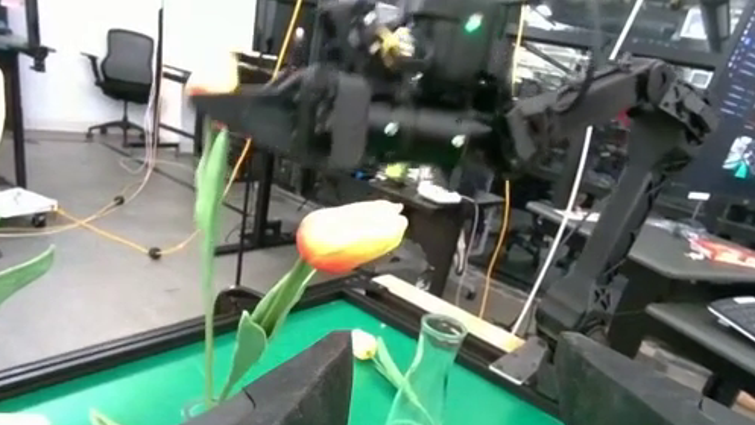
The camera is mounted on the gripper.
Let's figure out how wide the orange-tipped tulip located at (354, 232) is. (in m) ~0.027 m
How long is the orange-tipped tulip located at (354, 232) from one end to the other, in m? ~0.048 m
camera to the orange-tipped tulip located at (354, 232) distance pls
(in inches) ~8.3 in
